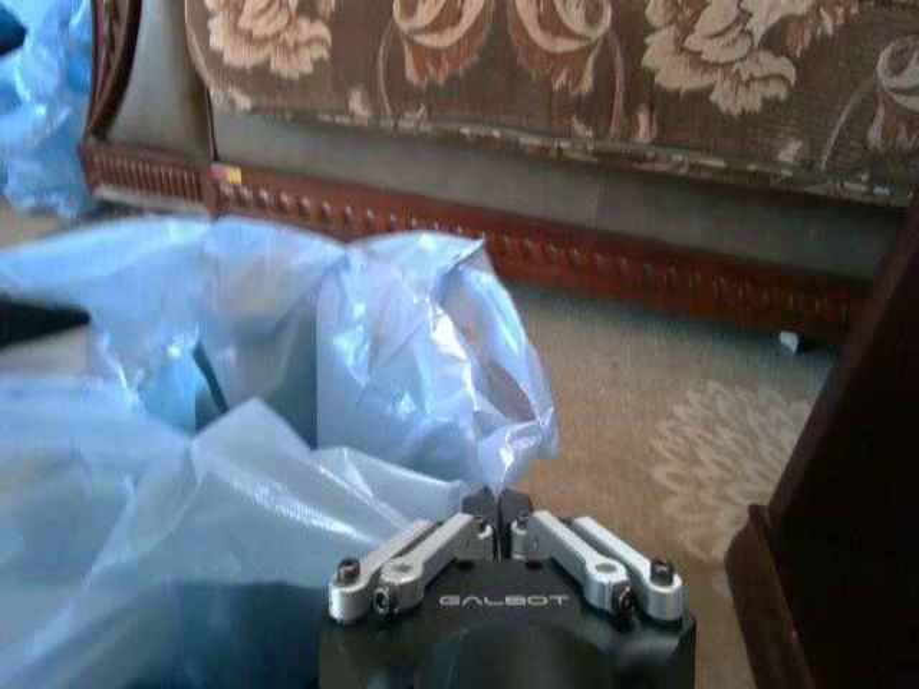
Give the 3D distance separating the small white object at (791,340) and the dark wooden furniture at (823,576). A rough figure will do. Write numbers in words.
fifty-three centimetres
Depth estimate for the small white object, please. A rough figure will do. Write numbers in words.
eighty-eight centimetres
